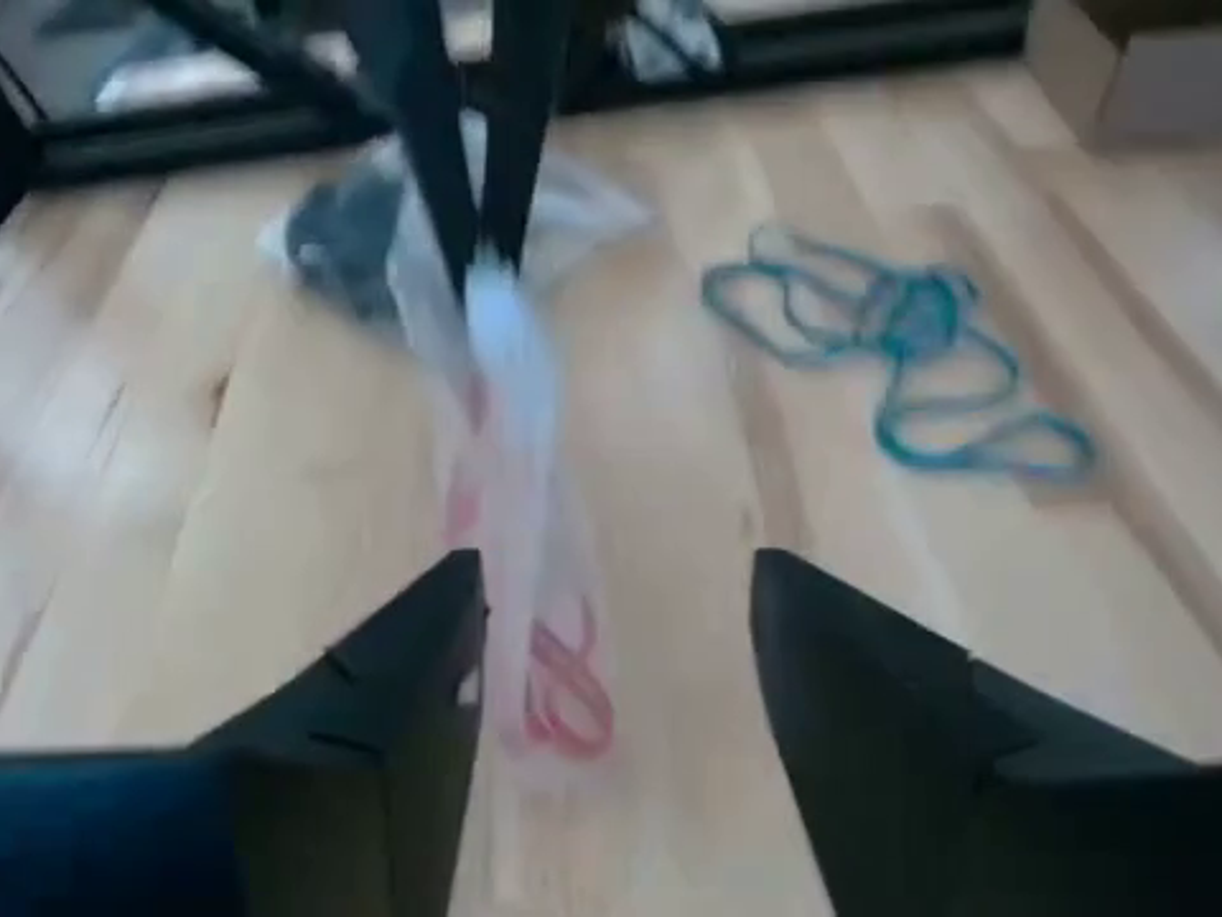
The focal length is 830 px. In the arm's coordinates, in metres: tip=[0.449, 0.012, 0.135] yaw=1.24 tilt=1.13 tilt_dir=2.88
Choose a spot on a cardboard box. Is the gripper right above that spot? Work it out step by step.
Cardboard box: at (1157, 67)
Spot straight below the gripper: (687, 905)
Error right in the picture ≈ 0.255 m
Error up in the picture ≈ 0.329 m
Picture right, in the arm's axes = (cos(yaw), sin(yaw)) = (cos(1.24), sin(1.24)) = (0.325, 0.946)
Picture up, in the arm's axes = (-sin(yaw), cos(yaw)) = (-0.946, 0.325)
Move = error right · picture right + error up · picture up = 0.255 · (0.325, 0.946) + 0.329 · (-0.946, 0.325) = (-0.228, 0.348) m
Goal = tip + move = (0.449, 0.012) + (-0.228, 0.348) = (0.221, 0.360) m
Length of the move = √((-0.228)² + 0.348²) = 0.416 m
Lined up (within 0.02 m)? 0.416 ≥ 0.02, so no
